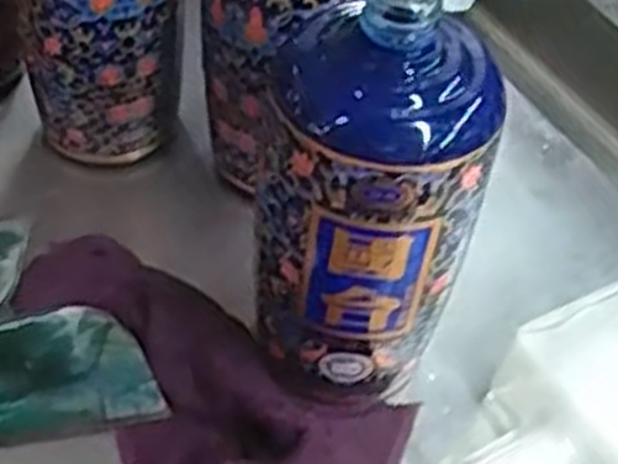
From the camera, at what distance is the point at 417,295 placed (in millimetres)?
372

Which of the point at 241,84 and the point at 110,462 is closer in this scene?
the point at 110,462

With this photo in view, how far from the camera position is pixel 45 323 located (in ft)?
1.41

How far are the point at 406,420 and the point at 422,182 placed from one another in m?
0.15

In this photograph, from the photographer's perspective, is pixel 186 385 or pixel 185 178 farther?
pixel 185 178

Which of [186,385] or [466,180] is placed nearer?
[466,180]

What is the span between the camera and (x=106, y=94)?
1.539 ft

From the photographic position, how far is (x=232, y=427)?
1.334ft

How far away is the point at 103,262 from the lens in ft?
1.50

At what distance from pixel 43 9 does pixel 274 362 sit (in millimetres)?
190

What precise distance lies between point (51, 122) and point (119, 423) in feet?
0.55

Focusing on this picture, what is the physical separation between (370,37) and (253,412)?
159mm

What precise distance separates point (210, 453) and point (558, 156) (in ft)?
0.84

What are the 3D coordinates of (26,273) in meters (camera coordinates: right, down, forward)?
(-0.135, 0.020, 0.461)

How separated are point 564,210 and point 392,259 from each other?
19.2 centimetres

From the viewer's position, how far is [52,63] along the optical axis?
46.0 centimetres

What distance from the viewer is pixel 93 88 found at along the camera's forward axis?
465 millimetres

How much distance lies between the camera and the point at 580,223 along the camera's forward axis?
1.680 feet

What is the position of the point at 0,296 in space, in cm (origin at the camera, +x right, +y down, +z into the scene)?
(-14.2, 3.0, 44.7)

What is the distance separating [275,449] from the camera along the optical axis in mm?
391

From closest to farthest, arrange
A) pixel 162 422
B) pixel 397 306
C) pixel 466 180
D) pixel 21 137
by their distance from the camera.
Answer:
1. pixel 466 180
2. pixel 397 306
3. pixel 162 422
4. pixel 21 137

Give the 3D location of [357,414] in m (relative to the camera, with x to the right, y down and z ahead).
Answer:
(0.020, 0.077, 0.426)

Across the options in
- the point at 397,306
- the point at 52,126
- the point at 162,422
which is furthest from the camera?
the point at 52,126
